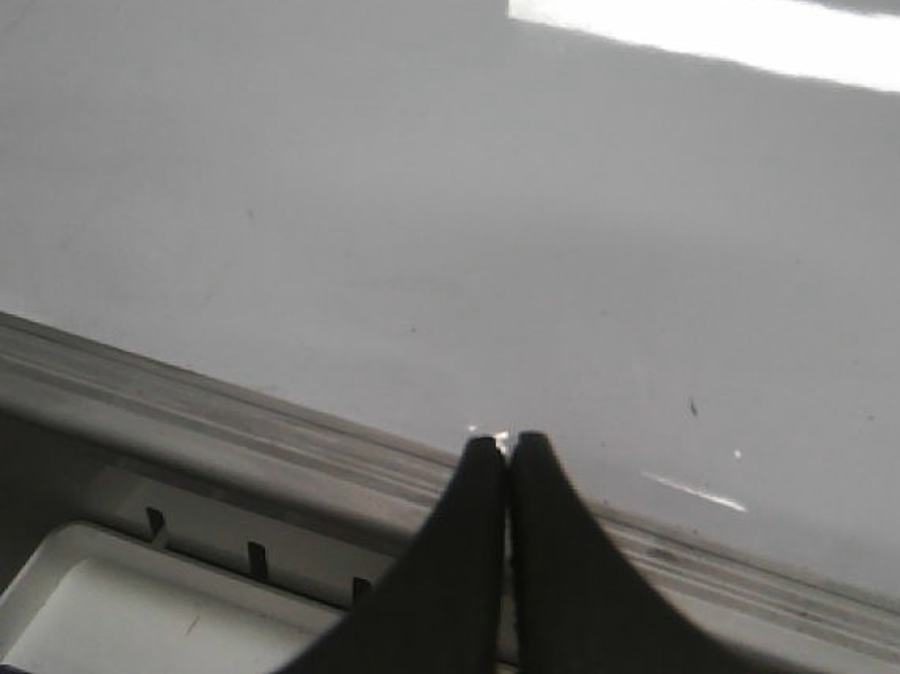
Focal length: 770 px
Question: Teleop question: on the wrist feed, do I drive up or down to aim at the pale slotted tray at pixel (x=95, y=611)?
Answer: down

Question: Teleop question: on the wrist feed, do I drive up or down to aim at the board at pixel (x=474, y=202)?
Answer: up

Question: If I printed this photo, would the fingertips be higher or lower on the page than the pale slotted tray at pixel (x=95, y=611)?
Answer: higher

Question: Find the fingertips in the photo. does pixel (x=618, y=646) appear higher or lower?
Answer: lower

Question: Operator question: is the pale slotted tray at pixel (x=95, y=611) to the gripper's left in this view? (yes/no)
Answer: yes

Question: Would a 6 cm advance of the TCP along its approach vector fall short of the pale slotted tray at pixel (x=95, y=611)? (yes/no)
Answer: yes

